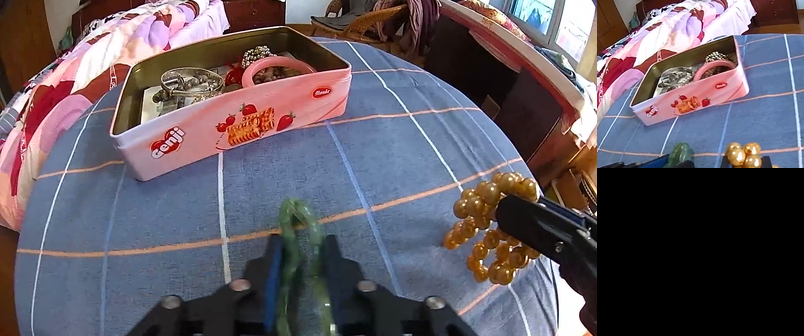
The table seen at <764, 112> lies at roughly 21.6 cm from the camera.
Measured from the camera, the spot at pixel <657, 55> is 80.3 cm away.
The range from the camera to the patchwork quilt seen at <667, 34> is 98.7 cm.
The depth of the spot at pixel <770, 151> is 16.7 cm.
The spot at pixel <713, 147> lies at roughly 20.7 cm from the camera.
